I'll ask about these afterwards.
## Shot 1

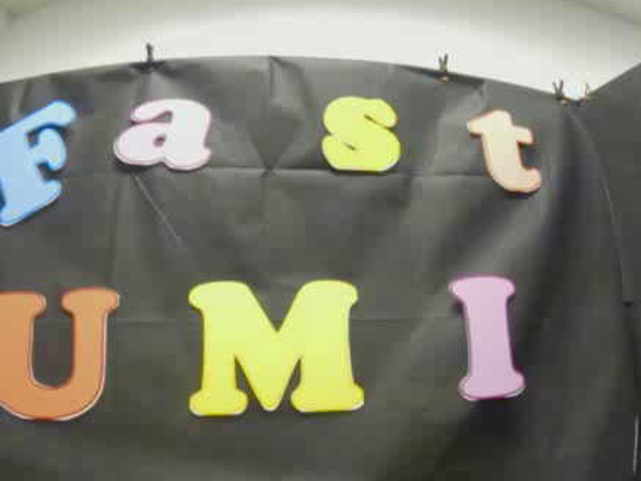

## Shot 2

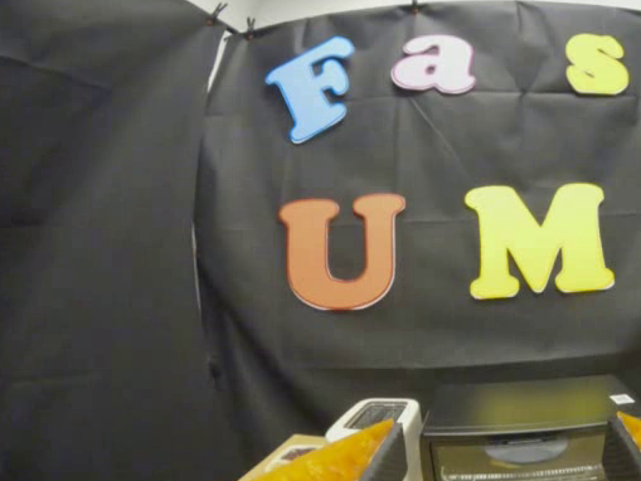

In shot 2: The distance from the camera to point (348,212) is 101.9 cm.
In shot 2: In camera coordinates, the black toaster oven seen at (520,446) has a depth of 41.0 cm.
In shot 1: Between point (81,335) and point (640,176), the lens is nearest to point (81,335).
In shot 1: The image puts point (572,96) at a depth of 128.3 cm.
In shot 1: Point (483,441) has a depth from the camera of 88.0 cm.
